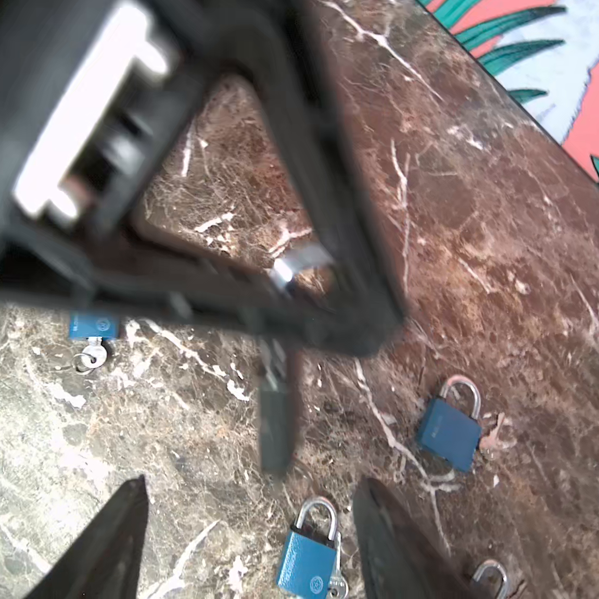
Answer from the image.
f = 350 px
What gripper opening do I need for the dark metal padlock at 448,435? ~4.7 cm
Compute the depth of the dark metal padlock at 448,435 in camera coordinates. ~28.8 cm
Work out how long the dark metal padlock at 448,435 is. ~7.1 cm
